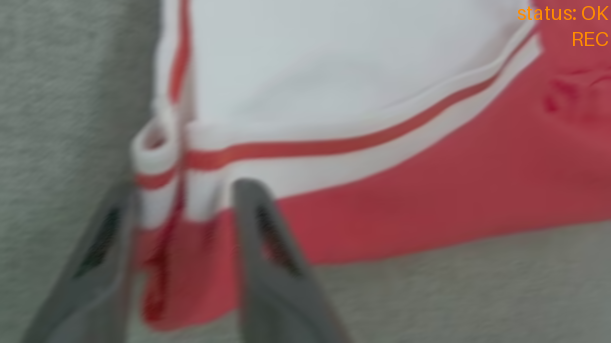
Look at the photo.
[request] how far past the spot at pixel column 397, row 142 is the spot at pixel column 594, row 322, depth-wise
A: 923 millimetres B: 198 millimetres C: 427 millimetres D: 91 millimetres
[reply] D
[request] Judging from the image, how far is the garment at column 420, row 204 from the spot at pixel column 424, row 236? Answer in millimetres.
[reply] 10 millimetres
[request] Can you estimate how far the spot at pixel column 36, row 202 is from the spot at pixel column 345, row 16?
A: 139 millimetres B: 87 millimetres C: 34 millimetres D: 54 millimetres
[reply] B
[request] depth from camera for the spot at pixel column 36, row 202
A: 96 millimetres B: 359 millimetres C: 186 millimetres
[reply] A
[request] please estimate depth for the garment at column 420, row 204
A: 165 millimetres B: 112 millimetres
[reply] A
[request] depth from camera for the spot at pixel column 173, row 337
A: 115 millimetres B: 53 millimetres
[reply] A
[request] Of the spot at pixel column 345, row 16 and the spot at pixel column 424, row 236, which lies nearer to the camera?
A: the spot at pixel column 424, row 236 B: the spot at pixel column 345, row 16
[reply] B
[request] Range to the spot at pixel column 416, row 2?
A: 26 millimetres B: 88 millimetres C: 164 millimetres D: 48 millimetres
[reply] C
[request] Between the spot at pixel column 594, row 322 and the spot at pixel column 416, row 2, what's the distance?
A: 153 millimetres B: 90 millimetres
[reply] A
